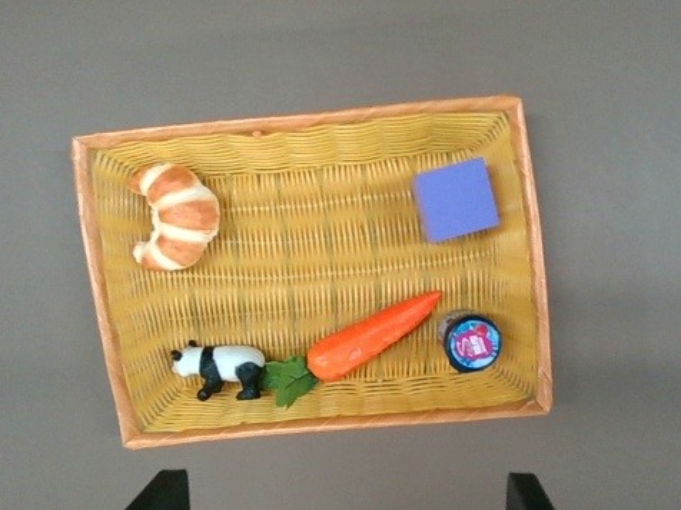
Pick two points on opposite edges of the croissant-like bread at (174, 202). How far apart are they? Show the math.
Real size ≈ 9.6 cm
Edge pixels: (172, 164), (179, 269)
Size in the image = √((179 − 172)² + (269 − 164)²) = 105 px
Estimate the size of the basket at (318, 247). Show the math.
Real size ≈ 39.5 cm
Edge pixels: (93, 295), (540, 252)
Size in the image = √((540 − 93)² + (295 − 252)²) = 449 px
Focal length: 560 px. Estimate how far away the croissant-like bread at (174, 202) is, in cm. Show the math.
Depth = focal length × real size ÷ size in the image = 560 × 9.6 ÷ 105 = 51.2 cm
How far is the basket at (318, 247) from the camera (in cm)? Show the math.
Depth = focal length × real size ÷ size in the image = 560 × 39.5 ÷ 449 = 49.3 cm
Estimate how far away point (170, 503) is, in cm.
14.0
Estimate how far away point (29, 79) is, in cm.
53.4
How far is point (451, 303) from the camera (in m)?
0.545
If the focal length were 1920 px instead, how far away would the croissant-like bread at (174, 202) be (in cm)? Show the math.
Depth = focal length × real size ÷ size in the image = 1920 × 9.6 ÷ 105 = 175.5 cm
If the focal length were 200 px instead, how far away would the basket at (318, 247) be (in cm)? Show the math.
Depth = focal length × real size ÷ size in the image = 200 × 39.5 ÷ 449 = 17.6 cm
